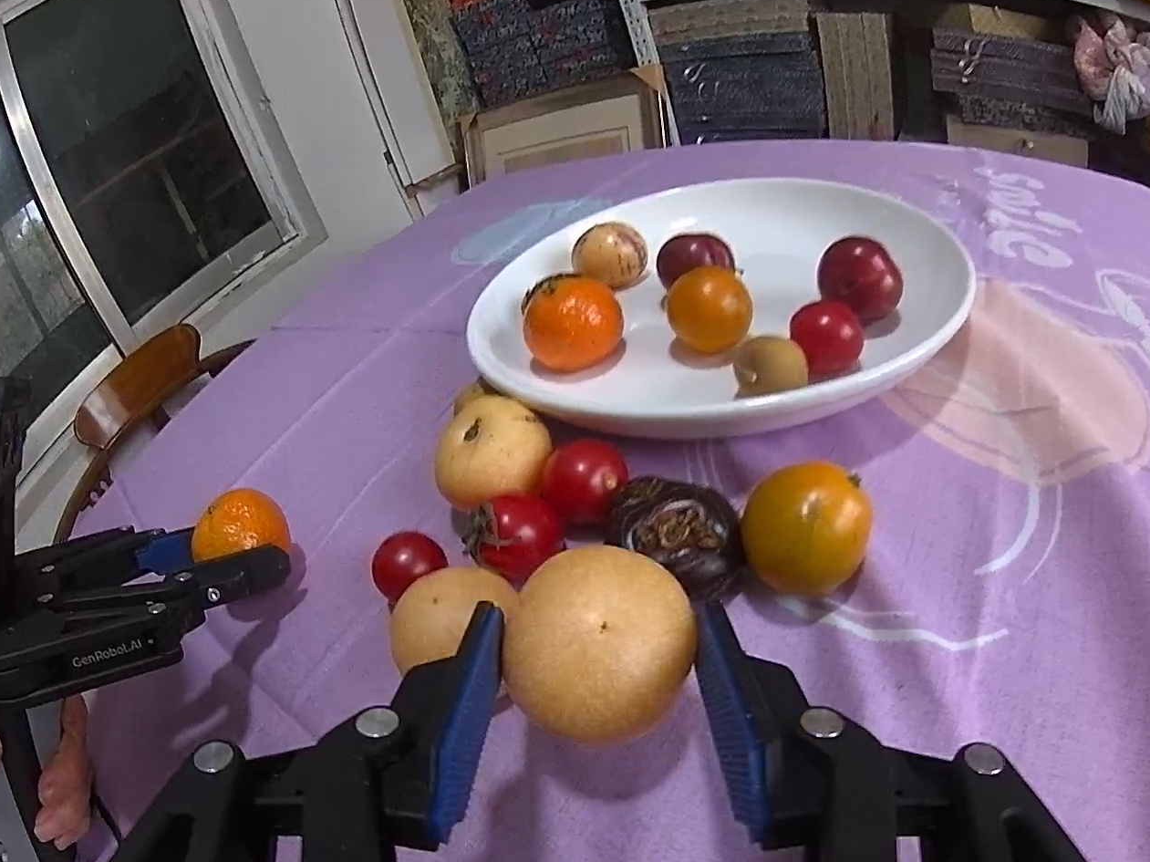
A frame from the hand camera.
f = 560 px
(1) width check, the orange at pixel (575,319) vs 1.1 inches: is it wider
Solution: yes
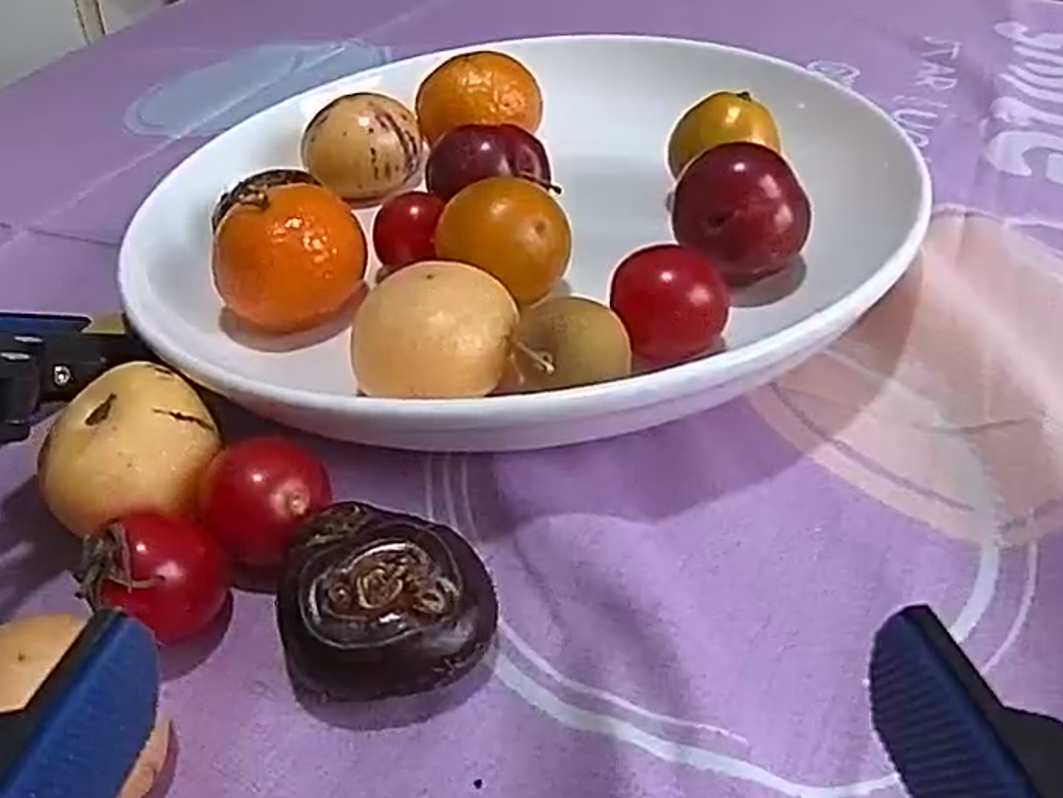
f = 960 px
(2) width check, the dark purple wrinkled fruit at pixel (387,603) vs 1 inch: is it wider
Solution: yes
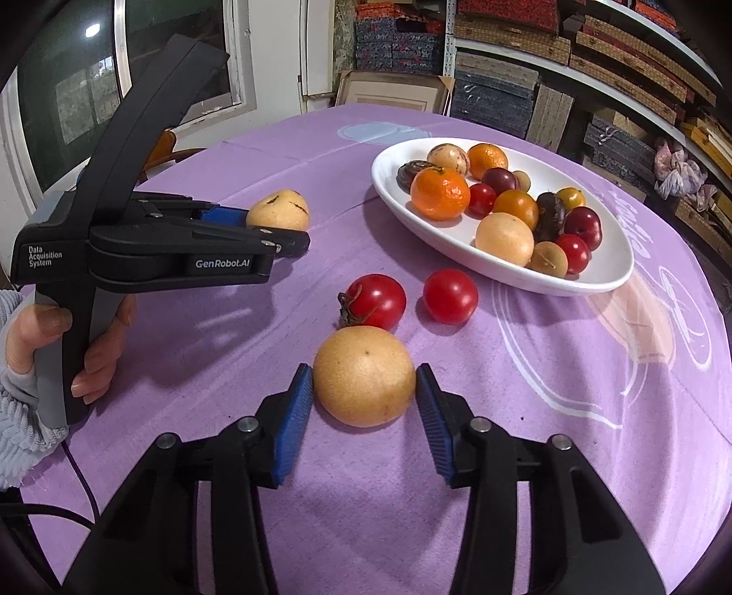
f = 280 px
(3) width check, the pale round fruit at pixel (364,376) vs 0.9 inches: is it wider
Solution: yes
